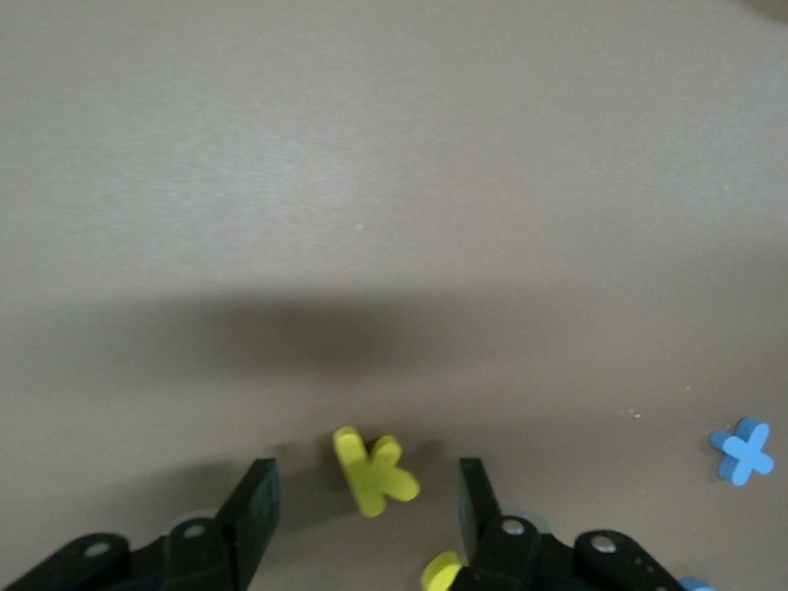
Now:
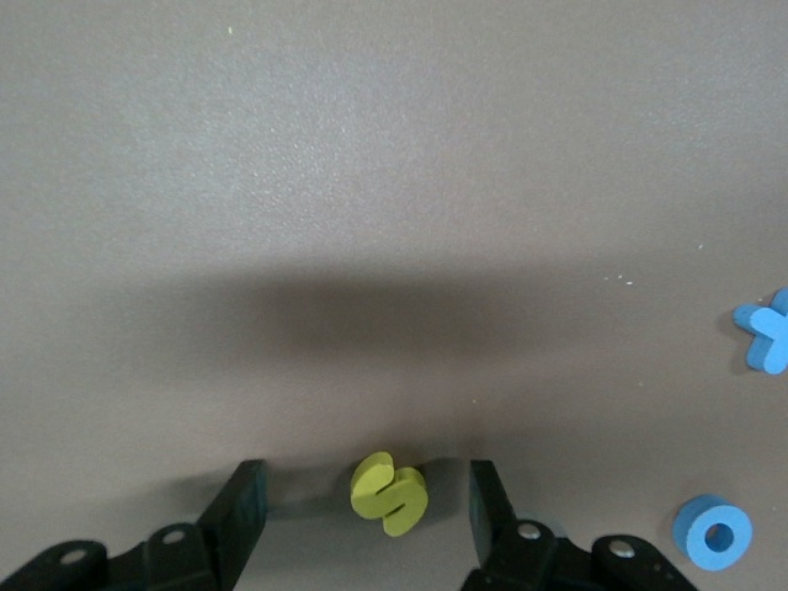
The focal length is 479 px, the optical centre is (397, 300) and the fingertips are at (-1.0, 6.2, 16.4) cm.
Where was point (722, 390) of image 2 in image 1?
[700, 495]
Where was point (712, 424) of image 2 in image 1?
[693, 521]
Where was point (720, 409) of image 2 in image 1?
[699, 510]
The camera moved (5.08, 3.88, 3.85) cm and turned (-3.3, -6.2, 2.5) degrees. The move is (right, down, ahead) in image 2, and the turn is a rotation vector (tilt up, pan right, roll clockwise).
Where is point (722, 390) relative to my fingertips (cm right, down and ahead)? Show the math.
Match in image 1: (700, 495)
Lens distortion: small
Without the rotation = (700, 495) rotated by (3.3, 6.2, -2.5) degrees = (779, 462)
Shift in y = 462 - 390 = 72 px
Pixels from centre = 462 - 300 = 162 px
Depth = (focal length × move down - pixels from centre × move ahead) / shift = (479 × 3.88 - 162 × 3.85) / 72 = (1858.52 - 623.7) / 72 = 1234.82 / 72 = 17.2 cm
Right of the camera = (x - centre x) × depth / focal length = (722 - 397) × 17.2 / 479 = 11.7 cm
Down from the camera = (y - centre y) × depth / focal length = (390 - 300) × 17.2 / 479 = 3.2 cm
From the fingertips = (right, down, depth) - fingertips = (11.7, 3.2, 17.2) - (-1.0, 6.2, 16.4) = (12.7, -3.0, 0.8) cm
Between the fingers? no
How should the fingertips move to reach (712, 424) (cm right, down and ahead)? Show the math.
Match in image 1: (693, 521)
Lens distortion: small
Without the rotation = (693, 521) rotated by (3.3, 6.2, -2.5) degrees = (771, 489)
Shift in y = 489 - 424 = 65 px
Pixels from centre = 489 - 300 = 189 px
Depth = (focal length × move down - pixels from centre × move ahead) / shift = (479 × 3.88 - 189 × 3.85) / 65 = (1858.52 - 727.65) / 65 = 1130.87 / 65 = 17.4 cm
Right of the camera ≈ 11.6 cm
Down from the camera ≈ 4.5 cm
From the fingertips = (right, down, depth) - fingertips = (11.6, 4.5, 17.4) - (-1.0, 6.2, 16.4) = (12.6, -1.7, 1.0) cm
Between the fingers? no
